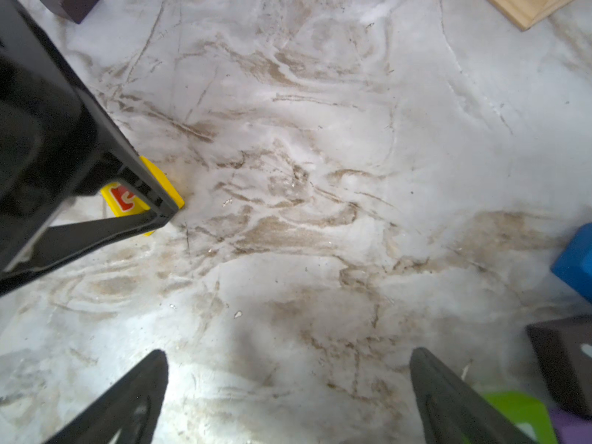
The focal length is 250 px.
the surface at x=145, y=80 depth from viewpoint: 6.8 inches.
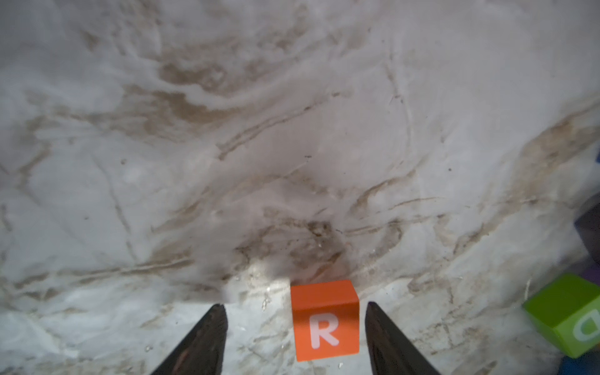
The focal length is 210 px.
the surface at x=111, y=18 depth from viewpoint: 2.8 inches.
